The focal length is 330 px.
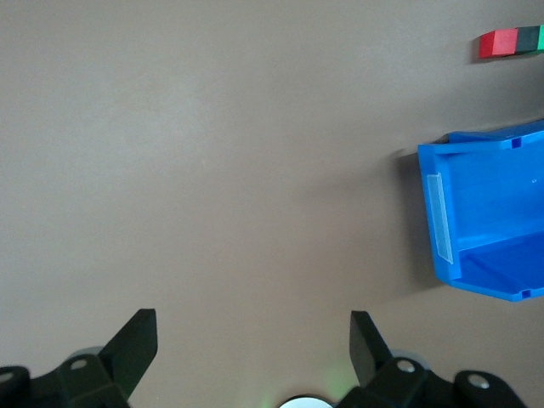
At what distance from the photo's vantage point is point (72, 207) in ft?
1.892

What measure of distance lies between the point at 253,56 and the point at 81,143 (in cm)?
32.3

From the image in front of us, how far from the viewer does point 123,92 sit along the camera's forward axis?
1.748ft

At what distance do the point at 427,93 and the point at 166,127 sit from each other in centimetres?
43.8

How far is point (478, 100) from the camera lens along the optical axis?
1.788 feet

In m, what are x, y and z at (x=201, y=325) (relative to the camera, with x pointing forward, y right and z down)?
(0.634, -0.140, 0.228)

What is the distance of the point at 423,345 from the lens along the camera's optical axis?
65.0 centimetres

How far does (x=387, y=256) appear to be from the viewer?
60.5 cm

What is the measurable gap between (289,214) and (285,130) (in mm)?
146

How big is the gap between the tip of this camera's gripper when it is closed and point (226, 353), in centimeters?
54.0

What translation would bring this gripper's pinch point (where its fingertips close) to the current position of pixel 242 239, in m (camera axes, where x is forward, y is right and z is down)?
(0.430, -0.047, -0.005)

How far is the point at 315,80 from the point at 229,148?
0.179 m

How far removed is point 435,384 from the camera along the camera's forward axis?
0.103 m

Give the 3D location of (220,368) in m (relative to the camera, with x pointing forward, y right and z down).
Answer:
(0.656, -0.108, 0.322)

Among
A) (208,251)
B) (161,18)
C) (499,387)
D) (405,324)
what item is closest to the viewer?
(499,387)

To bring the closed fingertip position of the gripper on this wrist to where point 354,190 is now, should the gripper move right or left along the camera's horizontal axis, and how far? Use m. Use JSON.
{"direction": "right", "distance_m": 0.151}

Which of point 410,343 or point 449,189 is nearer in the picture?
point 449,189

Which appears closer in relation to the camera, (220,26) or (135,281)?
(220,26)

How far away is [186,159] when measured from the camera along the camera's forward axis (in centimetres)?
56.0

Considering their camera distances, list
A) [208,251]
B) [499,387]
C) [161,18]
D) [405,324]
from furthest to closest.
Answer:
1. [405,324]
2. [208,251]
3. [161,18]
4. [499,387]

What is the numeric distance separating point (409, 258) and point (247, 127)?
377mm

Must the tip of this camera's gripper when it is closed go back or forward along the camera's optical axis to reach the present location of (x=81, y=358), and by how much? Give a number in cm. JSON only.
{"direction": "back", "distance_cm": 5.2}

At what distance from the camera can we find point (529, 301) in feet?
2.066

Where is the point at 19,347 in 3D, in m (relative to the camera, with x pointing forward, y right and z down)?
(0.638, -0.498, 0.272)

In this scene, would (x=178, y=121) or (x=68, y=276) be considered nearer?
(x=178, y=121)

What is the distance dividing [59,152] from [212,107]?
27.1 centimetres

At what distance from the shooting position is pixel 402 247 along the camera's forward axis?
602 mm
